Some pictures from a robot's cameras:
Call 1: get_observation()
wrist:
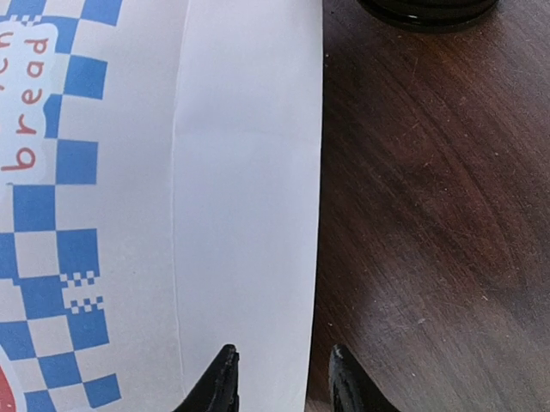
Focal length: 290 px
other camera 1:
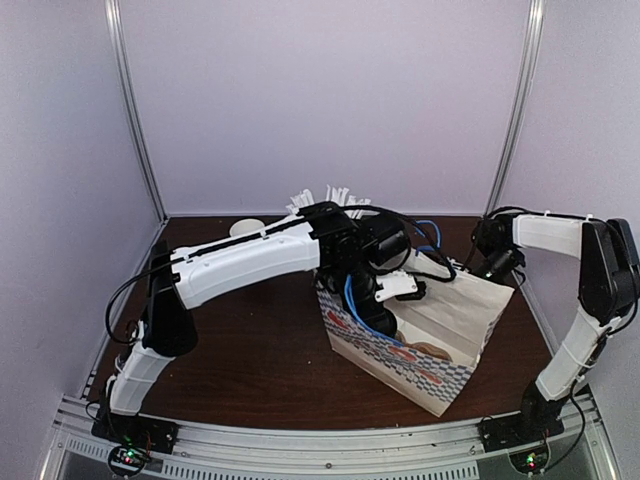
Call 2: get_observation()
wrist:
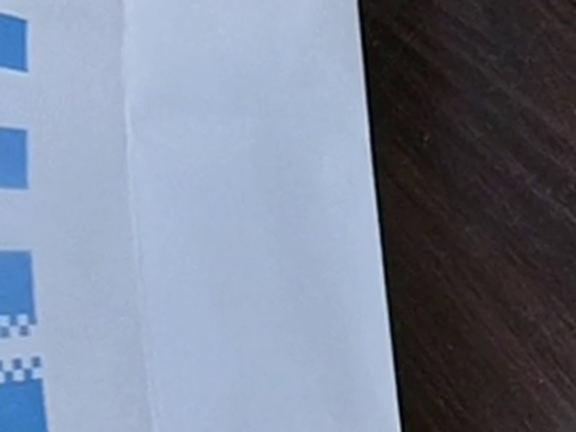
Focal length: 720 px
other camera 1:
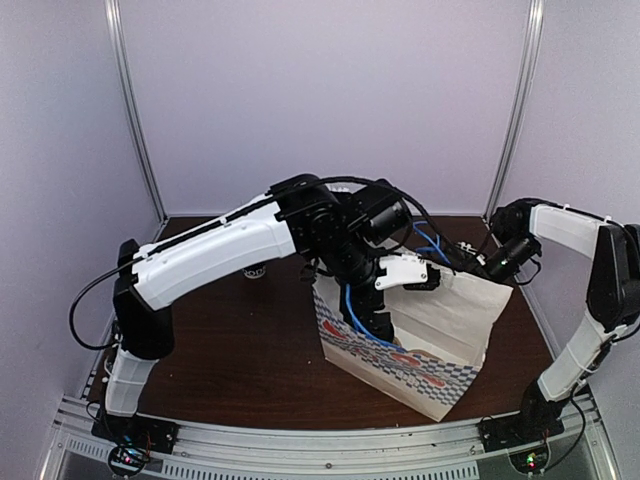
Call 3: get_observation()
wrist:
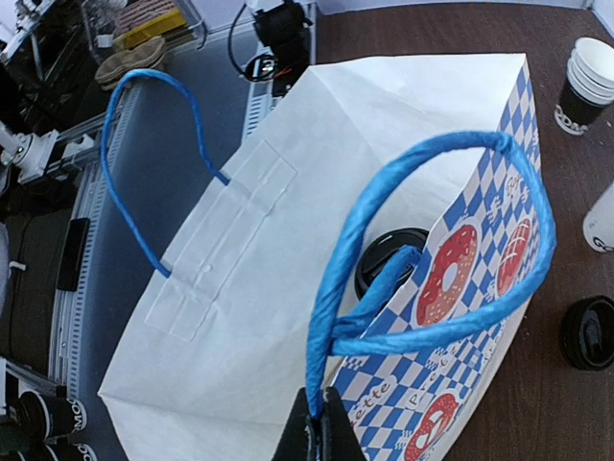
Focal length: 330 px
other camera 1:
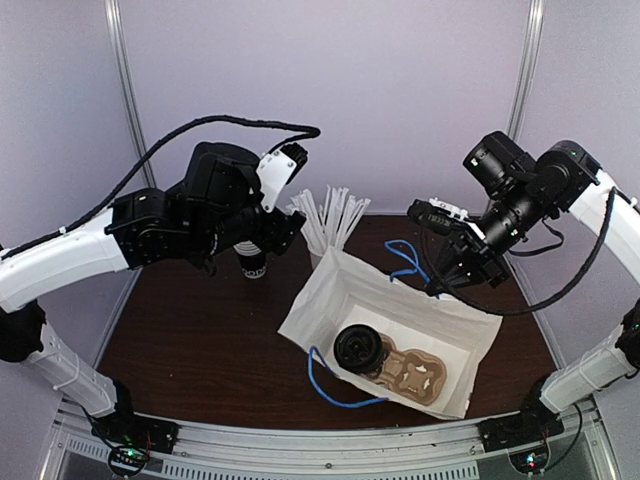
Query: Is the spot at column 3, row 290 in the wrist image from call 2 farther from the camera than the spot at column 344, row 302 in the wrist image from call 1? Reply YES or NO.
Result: NO
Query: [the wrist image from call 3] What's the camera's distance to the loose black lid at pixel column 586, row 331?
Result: ~0.280 metres
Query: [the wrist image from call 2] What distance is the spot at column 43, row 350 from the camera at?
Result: ~0.111 metres
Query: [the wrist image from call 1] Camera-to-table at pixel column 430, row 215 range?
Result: ~0.138 metres
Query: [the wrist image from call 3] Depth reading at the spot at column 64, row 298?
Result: ~0.540 metres
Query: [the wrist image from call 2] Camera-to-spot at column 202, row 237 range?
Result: ~0.138 metres
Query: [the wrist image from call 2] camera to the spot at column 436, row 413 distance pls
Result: ~0.210 metres
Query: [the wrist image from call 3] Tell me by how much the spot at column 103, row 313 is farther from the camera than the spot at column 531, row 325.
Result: ~0.165 metres
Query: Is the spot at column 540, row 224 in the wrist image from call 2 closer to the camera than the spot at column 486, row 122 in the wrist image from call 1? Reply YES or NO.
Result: NO
